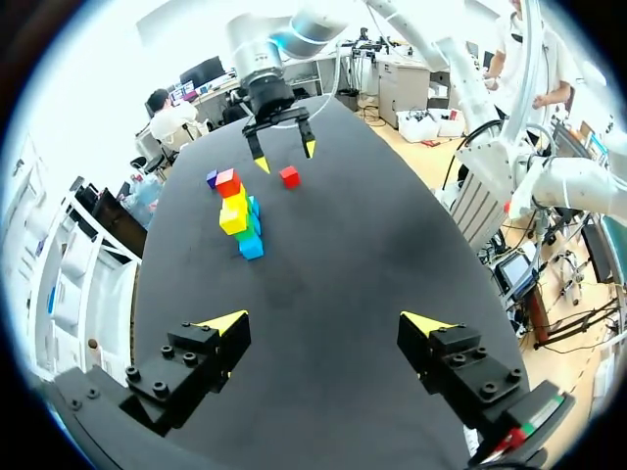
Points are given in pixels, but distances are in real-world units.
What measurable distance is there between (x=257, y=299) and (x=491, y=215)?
65.8 centimetres

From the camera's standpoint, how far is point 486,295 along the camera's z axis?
237mm

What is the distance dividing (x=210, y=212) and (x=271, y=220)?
16.8 cm

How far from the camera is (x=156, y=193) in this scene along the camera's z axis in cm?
157.0

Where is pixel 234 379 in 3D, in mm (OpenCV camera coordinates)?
(-127, 201, 228)

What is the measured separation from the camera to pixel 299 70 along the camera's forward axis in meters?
2.089

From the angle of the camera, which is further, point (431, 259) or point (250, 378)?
point (431, 259)

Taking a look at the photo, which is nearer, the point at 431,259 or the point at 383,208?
the point at 431,259

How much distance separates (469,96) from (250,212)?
0.681m

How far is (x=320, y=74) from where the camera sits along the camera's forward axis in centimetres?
215.8

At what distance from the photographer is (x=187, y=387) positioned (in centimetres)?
4.3

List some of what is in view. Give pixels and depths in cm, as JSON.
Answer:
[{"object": "purple cube", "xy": [212, 177], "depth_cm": 43.9}]

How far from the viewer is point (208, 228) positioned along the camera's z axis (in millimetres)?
390

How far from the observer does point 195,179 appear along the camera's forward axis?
1.672ft

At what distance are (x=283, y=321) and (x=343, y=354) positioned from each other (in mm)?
95

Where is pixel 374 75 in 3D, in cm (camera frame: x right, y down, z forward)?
(60.8, -193.0, 179.9)

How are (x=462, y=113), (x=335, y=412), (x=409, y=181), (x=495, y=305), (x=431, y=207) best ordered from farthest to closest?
(x=462, y=113)
(x=409, y=181)
(x=431, y=207)
(x=495, y=305)
(x=335, y=412)

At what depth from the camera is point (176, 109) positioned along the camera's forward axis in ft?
4.274
